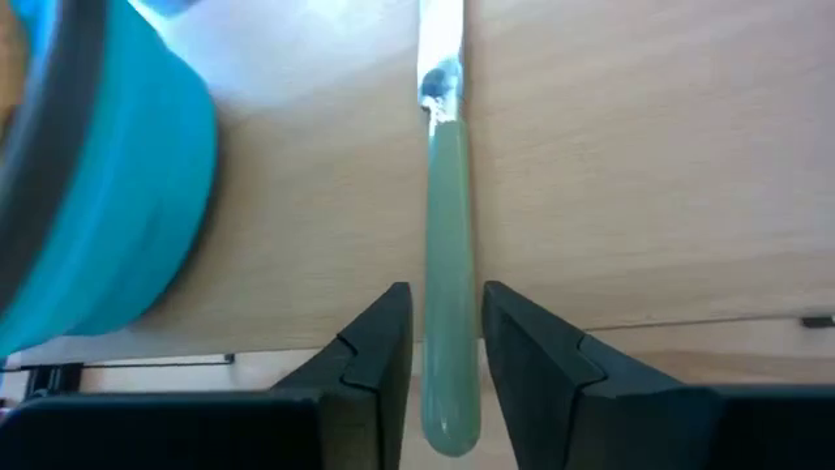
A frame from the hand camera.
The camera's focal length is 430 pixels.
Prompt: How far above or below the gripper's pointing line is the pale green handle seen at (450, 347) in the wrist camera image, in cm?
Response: Down: 1.4 cm

